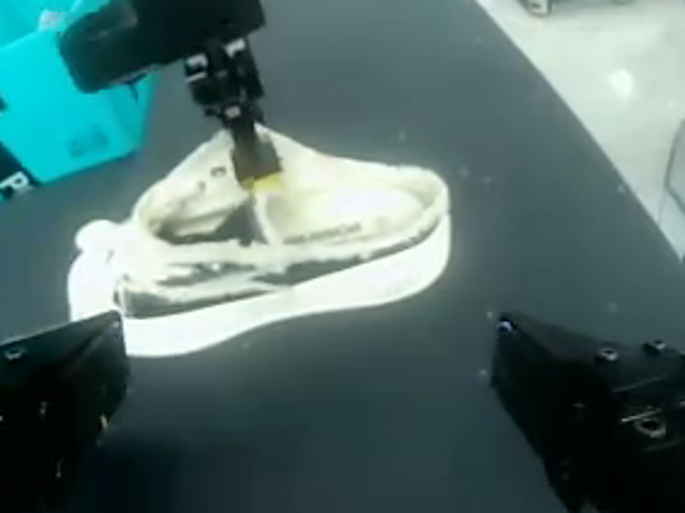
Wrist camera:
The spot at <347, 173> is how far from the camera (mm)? 325 millimetres
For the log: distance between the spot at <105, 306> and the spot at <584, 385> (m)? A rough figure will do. 0.29 metres
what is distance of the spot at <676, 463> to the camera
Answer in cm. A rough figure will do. 6 centimetres
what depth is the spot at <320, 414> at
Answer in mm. 293 millimetres
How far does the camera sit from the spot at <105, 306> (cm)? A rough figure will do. 30 centimetres
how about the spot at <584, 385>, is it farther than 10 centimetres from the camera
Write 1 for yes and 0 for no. 0
